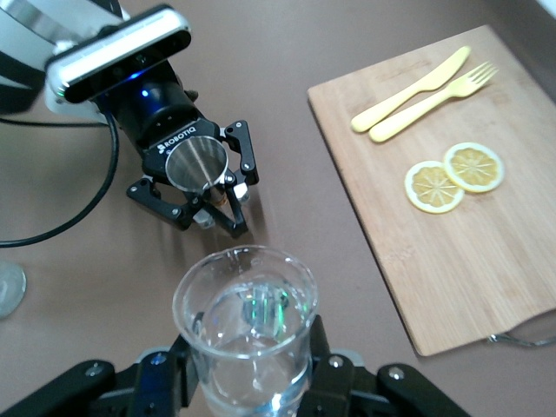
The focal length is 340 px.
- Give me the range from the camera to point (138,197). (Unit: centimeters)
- 27.6cm
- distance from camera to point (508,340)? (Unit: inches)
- 11.8in
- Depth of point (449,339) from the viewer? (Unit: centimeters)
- 29.5cm
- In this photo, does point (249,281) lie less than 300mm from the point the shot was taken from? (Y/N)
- Y
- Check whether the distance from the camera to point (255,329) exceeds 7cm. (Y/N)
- Y
